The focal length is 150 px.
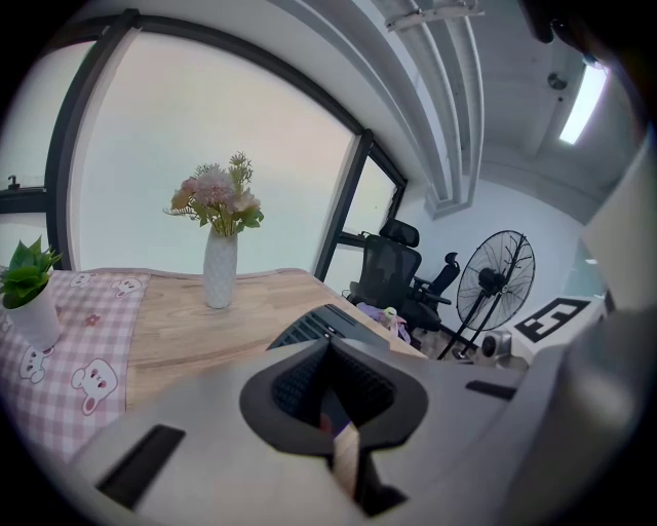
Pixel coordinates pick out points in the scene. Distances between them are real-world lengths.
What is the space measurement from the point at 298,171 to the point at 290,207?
236 millimetres

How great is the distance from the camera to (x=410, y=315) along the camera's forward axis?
1202mm

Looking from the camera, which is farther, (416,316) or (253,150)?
(416,316)

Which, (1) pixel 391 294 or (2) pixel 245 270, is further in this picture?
(1) pixel 391 294

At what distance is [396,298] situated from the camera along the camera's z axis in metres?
1.263

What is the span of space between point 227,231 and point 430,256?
2.822 metres

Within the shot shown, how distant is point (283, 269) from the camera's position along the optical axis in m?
0.666

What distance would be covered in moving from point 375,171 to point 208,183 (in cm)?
148.6

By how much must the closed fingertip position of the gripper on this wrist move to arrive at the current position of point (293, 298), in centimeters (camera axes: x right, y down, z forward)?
(-11.4, 5.9, 36.4)

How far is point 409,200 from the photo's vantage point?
168.7 cm

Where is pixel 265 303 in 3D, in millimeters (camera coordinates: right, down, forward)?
(-169, 113, 402)

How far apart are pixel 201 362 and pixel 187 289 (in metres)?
0.232

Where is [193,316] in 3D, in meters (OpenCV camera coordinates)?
(-0.286, 0.116, 0.261)

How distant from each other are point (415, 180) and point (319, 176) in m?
1.295

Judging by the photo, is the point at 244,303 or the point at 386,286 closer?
the point at 244,303

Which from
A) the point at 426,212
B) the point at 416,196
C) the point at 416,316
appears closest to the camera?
the point at 416,316

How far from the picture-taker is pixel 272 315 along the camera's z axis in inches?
14.34

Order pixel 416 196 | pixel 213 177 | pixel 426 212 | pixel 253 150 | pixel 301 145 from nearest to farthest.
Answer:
pixel 213 177 < pixel 253 150 < pixel 301 145 < pixel 416 196 < pixel 426 212

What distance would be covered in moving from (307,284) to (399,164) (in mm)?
1584

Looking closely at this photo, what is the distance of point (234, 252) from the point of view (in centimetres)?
30.3

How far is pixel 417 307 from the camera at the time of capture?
1.345 meters

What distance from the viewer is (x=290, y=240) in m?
1.054

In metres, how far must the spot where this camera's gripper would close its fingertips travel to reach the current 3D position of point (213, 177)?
0.274

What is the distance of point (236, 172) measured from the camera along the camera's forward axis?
245 millimetres

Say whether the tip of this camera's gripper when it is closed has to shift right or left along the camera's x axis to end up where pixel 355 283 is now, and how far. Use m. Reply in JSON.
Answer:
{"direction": "right", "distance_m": 0.182}

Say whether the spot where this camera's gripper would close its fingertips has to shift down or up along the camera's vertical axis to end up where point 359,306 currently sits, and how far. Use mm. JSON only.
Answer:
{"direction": "down", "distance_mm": 293}

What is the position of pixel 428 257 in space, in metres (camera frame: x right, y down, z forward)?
(1.720, -0.092, 2.335)
